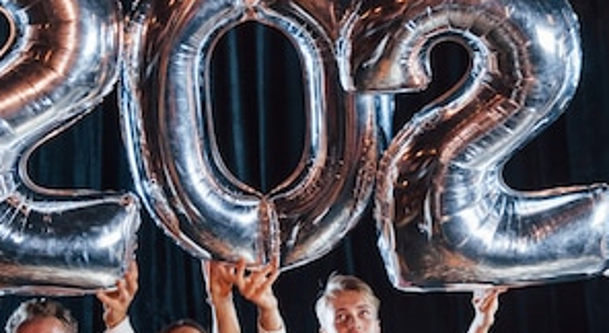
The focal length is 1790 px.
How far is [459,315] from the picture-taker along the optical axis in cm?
673

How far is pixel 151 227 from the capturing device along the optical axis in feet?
22.1

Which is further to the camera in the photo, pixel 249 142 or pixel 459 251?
pixel 249 142

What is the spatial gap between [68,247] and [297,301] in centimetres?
336

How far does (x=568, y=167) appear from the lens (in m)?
6.68

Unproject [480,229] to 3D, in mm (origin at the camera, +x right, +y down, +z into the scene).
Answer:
(334, 119, 3399)

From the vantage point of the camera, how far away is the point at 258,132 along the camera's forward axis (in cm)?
671

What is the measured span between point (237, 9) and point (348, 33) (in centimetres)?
27

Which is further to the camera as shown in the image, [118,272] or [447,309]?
[447,309]

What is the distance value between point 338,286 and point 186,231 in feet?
2.85

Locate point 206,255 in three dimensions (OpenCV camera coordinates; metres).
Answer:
(-0.19, 0.18, 3.54)

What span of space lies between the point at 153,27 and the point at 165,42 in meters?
0.04

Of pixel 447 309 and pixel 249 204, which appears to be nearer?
pixel 249 204

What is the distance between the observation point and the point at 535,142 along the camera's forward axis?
6.69 m

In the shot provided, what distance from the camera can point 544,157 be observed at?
669 cm

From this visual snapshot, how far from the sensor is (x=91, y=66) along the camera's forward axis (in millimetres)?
3407

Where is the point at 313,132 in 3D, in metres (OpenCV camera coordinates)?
(0.02, -0.07, 3.59)

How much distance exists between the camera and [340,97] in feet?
11.6

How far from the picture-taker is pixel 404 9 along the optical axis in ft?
10.7

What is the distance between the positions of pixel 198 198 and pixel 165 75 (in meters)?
0.24

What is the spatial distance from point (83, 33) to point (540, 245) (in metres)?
0.96
